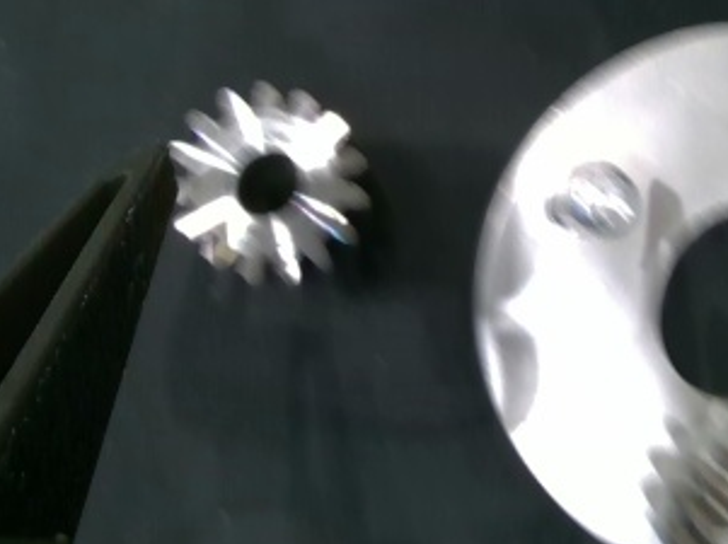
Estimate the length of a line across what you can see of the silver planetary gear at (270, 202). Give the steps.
Actual size ≈ 4.2 cm
Edges: (263, 83), (275, 271)
Size in the image = √((275 − 263)² + (271 − 83)²) = 188 px
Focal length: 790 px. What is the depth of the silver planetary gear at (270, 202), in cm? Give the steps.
Depth = focal length × actual size / size in the image = 790 × 4.2 / 188 = 17.6 cm
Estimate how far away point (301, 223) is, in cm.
17.2
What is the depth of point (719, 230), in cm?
20.1
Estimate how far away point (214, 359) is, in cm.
19.5
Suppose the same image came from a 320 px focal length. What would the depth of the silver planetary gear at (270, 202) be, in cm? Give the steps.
Depth = focal length × actual size / size in the image = 320 × 4.2 / 188 = 7.1 cm
